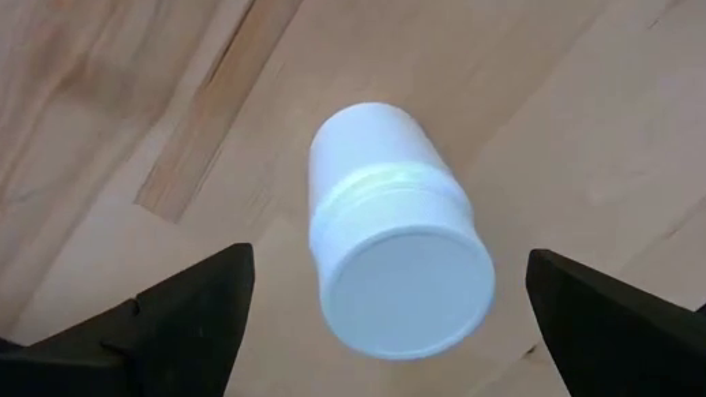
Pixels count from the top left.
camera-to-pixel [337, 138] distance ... 0.13 metres
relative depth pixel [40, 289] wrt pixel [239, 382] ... -0.04 metres
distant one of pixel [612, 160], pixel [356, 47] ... Pixel [612, 160]
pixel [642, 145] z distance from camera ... 0.16 metres
